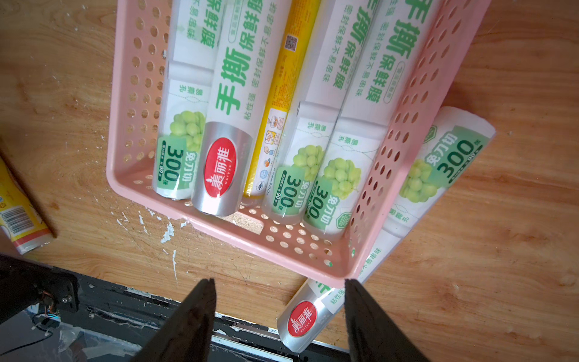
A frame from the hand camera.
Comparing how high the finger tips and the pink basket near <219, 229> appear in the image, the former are lower.
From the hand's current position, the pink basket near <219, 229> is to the left.
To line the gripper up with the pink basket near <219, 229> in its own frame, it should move 6.2 centimetres left and 3.8 centimetres down.
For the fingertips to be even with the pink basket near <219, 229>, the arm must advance 8.8 centimetres.
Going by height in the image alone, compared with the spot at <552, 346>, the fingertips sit higher.
